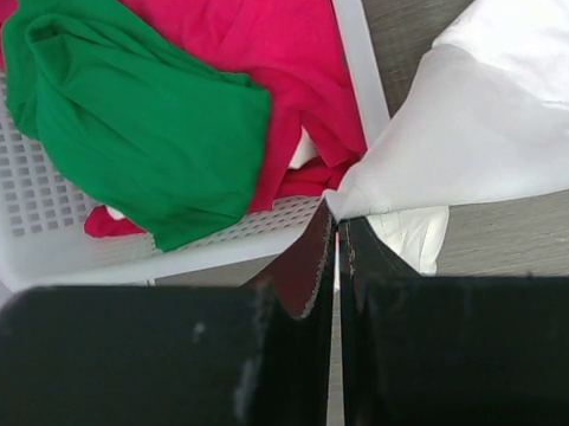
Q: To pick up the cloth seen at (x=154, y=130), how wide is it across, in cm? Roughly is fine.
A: 22 cm
